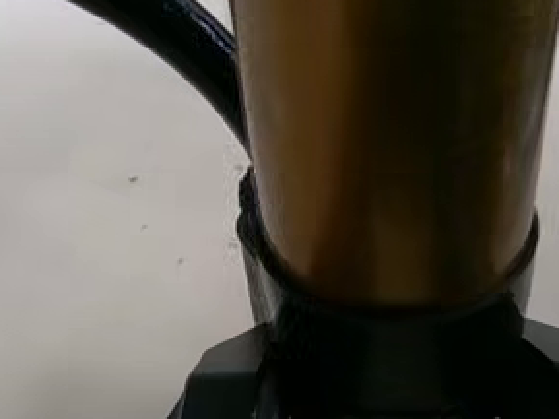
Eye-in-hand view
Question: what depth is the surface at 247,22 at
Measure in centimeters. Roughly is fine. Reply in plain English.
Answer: The estimated depth of the surface at 247,22 from the camera is 6 cm.

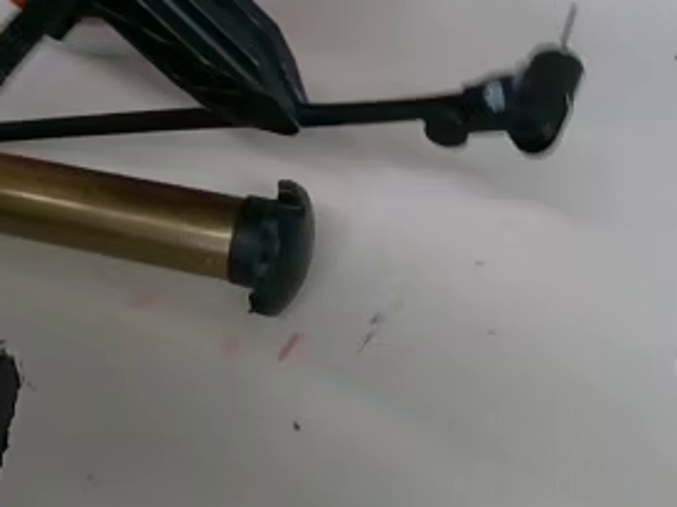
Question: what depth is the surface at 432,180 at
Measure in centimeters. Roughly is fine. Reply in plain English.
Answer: The estimated depth of the surface at 432,180 from the camera is 36 cm.

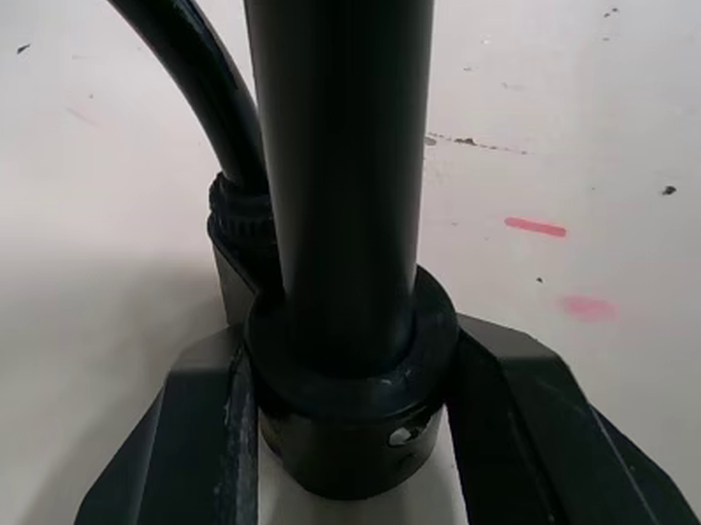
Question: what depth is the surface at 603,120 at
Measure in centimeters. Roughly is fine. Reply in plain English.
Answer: The estimated depth of the surface at 603,120 from the camera is 15 cm.

